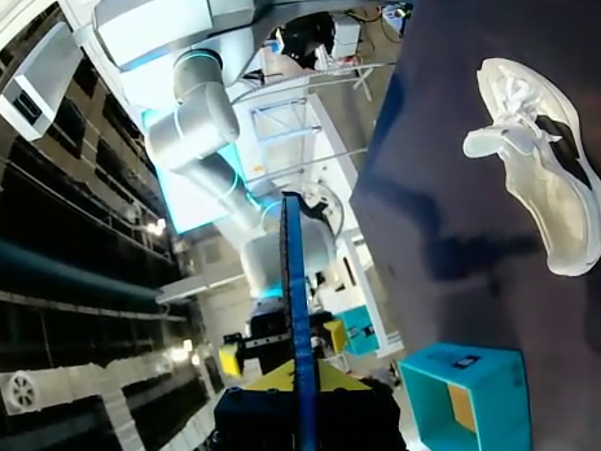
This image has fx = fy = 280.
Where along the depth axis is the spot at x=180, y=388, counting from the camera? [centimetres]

527.3

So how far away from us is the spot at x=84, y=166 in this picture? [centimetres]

397.9

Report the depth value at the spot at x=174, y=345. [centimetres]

579.6

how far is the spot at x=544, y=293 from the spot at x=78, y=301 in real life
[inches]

207.2

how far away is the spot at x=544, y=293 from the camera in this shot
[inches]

11.4

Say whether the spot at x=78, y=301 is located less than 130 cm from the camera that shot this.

nope

